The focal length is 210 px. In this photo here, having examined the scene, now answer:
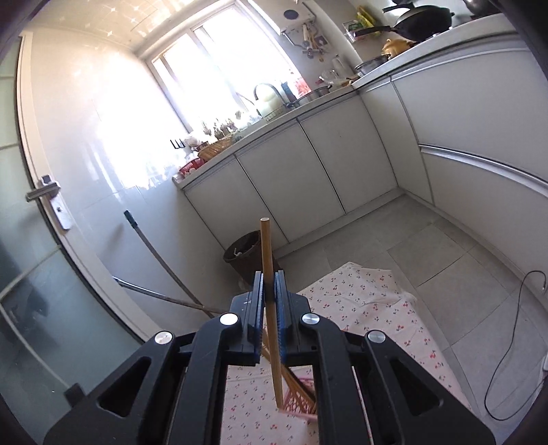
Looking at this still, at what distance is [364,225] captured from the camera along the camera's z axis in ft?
3.946

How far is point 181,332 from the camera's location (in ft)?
2.334

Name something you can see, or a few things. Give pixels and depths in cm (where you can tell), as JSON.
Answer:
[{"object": "black cable", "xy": [512, 341]}, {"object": "pink holder", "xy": [300, 399], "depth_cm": 26.7}]

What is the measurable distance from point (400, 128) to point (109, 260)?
4.301 feet

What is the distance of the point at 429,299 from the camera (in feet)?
1.861

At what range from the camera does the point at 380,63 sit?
0.706 metres

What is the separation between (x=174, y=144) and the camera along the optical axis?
54.10 inches

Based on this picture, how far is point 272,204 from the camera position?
1.240 meters

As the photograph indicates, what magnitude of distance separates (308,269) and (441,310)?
765mm

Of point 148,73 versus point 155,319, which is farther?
point 148,73

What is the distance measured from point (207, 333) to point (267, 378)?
0.476m

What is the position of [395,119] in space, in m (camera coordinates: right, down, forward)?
(0.584, -0.498, 0.768)

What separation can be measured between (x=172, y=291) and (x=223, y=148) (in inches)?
34.67

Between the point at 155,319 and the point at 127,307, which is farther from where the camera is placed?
the point at 155,319

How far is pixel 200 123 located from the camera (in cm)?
162.2

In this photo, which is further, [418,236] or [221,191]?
[221,191]

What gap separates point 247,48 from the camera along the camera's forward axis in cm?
133.7

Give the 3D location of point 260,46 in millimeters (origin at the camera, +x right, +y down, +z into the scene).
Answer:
(-88, -1544, 1314)
